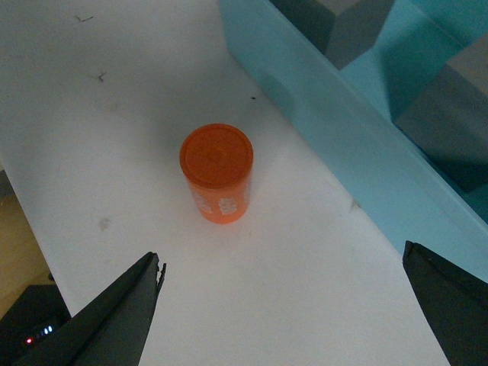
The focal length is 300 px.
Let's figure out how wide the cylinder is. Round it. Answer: 4 cm.
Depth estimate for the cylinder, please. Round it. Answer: 18 cm.
